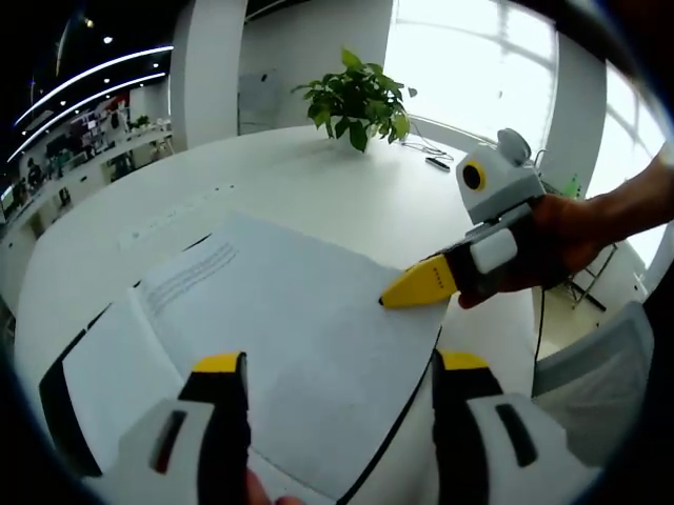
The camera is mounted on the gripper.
Subtracting the depth of the point at 411,300 from that of the point at 508,367 gives 2.9 centimeters.
Measured from the camera, the point at 475,105 sits behind the point at 151,265 by 126.4 centimeters.
Of the point at 333,188 and the point at 380,113, the one with the larger depth is the point at 380,113.
The direct distance between the point at 475,105 and the point at 151,265 works out to 247.5 centimeters.
Measured in 3D, the distance from the point at 380,113 to the point at 411,300 is 58.9 centimeters.
The point at 276,177 sits 47.5 centimeters from the camera.
